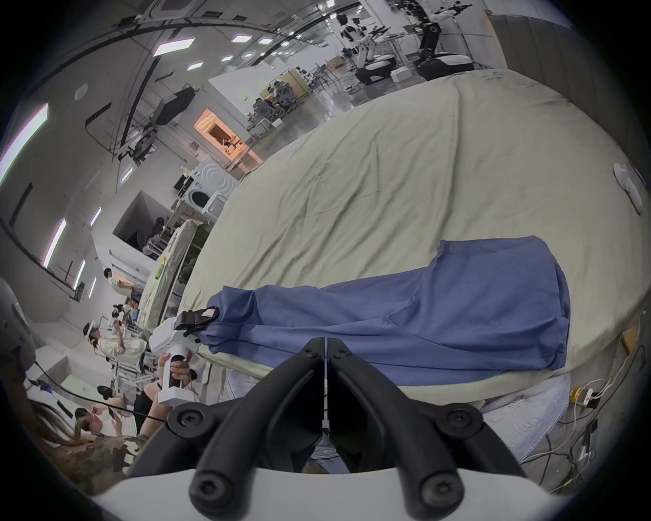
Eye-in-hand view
[request] So how far away from us is point [343, 153] in this picture (centimetres)? Answer in a sentence.
[reply] Point [343, 153] appears at a camera distance of 57.3 centimeters.
[request] If I'm looking through this camera, how far away is the blue short-sleeved cotton shirt near [422, 317] (centimetres)? Answer in a sentence.
[reply] The distance between the camera and the blue short-sleeved cotton shirt near [422, 317] comes out to 20.7 centimeters.
[request] distance from camera to point [435, 171] (centimetres)? Answer in a sentence.
[reply] Point [435, 171] lies at roughly 32.8 centimeters from the camera.
[request] What's the camera's distance to point [155, 241] (centimetres)? Answer in a sentence.
[reply] In camera coordinates, point [155, 241] has a depth of 494.1 centimeters.
